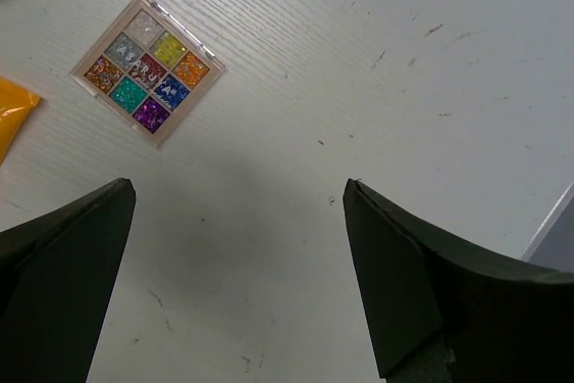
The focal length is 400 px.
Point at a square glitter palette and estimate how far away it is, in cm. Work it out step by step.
Pixel: (149, 70)
Opposite edges: (105, 32), (192, 106)
Size in pixels = sqrt((192 - 105)**2 + (106 - 32)**2) = 114 px
Physical size ~ 7.1 cm
Distance = focal length * physical size / size in pixels = 400 * 7.1 / 114 = 24.9 cm
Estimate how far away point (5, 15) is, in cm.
24.2
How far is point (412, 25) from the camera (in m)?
0.273
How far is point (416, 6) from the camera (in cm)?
27.1
